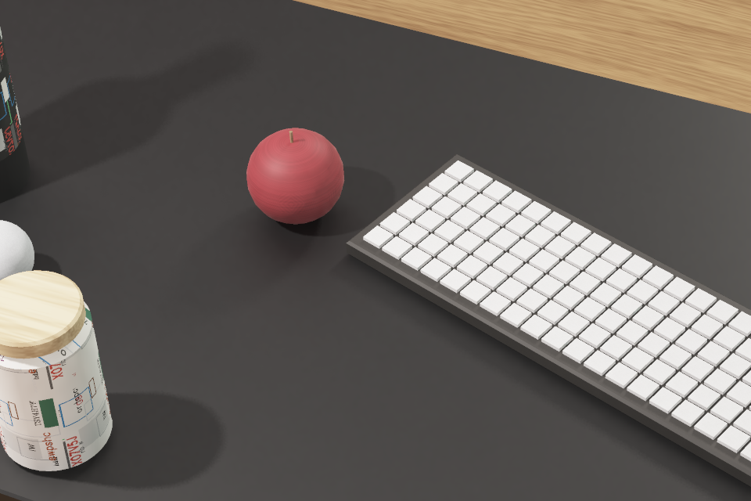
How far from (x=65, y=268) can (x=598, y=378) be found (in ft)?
1.38

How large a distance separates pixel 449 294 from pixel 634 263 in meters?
0.14

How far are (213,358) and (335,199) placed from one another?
16.5 centimetres

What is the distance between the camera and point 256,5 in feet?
6.25

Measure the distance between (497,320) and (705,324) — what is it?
14.8 centimetres

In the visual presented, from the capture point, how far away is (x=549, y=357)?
1566 mm

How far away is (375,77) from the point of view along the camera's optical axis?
182.5 cm

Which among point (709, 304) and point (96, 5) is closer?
point (709, 304)

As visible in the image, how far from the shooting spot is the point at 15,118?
5.615ft

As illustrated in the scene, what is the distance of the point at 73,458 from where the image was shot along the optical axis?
59.81 inches

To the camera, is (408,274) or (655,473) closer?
(655,473)

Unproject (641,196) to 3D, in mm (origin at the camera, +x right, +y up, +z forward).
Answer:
(206, 41, 1702)

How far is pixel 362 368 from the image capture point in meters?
1.59

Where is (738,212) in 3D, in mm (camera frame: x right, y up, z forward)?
(277, 29, 1684)

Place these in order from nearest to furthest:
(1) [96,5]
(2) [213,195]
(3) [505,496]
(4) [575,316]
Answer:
(3) [505,496], (4) [575,316], (2) [213,195], (1) [96,5]

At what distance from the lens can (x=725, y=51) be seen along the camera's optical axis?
10.556 feet

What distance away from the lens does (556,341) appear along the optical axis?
1571 mm

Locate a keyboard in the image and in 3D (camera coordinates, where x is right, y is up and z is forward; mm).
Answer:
(576, 305), at (146, -40, 1601)
